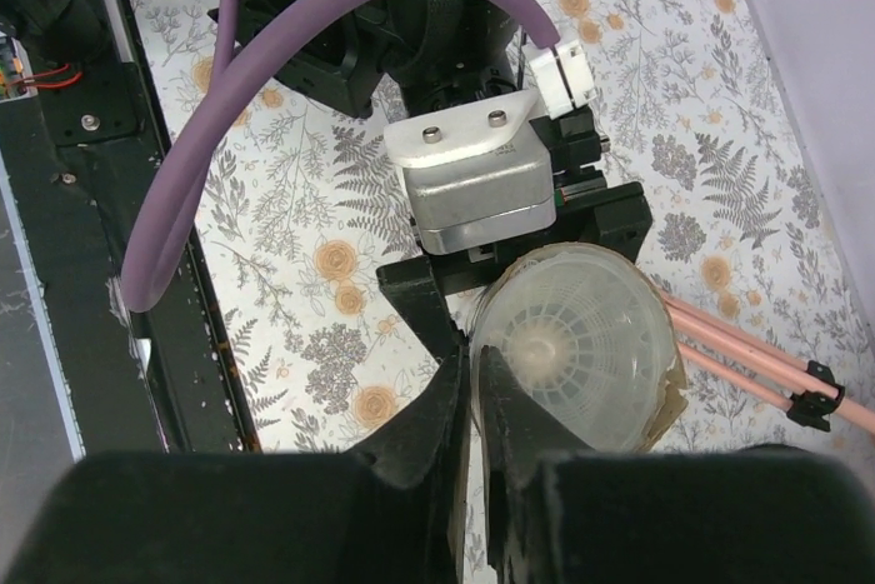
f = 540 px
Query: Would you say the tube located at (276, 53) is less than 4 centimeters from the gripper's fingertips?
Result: Nope
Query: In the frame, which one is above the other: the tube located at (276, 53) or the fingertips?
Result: The tube located at (276, 53)
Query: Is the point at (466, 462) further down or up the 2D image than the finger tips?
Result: Down
